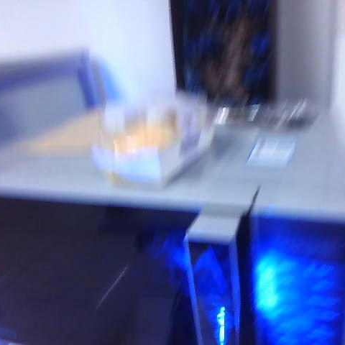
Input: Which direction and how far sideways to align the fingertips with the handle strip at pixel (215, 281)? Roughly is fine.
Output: The side-to-side move that centers the gripper on the handle strip at pixel (215, 281) is 7 mm to the right.
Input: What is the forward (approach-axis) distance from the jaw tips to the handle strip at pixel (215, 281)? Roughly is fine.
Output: Looking down the gripper's axis, the fingertips are behind the handle strip at pixel (215, 281) by 105 mm.
